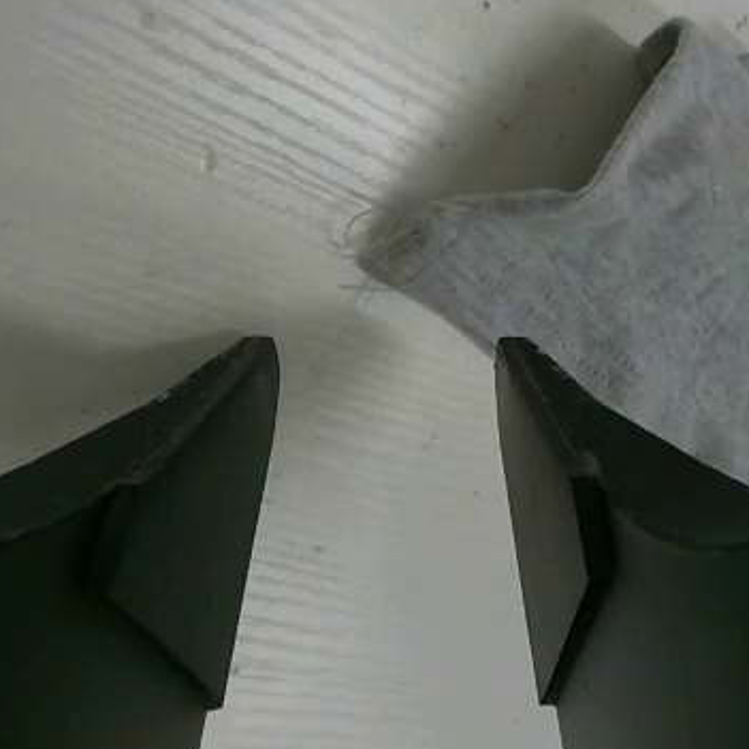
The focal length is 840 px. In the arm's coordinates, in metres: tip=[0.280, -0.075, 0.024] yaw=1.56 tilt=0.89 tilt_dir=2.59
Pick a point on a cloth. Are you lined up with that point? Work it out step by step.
Cloth: at (732, 289)
Spot straight below the gripper: (341, 339)
Error right in the picture ≈ 0.095 m
Error up in the picture ≈ 0.003 m
Picture right, in the arm's axes = (cos(yaw), sin(yaw)) = (cos(1.56), sin(1.56)) = (0.011, 1.000)
Picture up, in the arm's axes = (-sin(yaw), cos(yaw)) = (-1.000, 0.011)
Move = error right × picture right + error up × picture up = 0.095 × (0.011, 1.000) + 0.003 × (-1.000, 0.011) = (-0.002, 0.095) m
New position = tip + move = (0.280, -0.075) + (-0.002, 0.095) = (0.278, 0.020) m
Distance to move = √((-0.002)² + 0.095²) = 0.095 m
Lined up (within 0.02 m)? 0.095 ≥ 0.02, so no
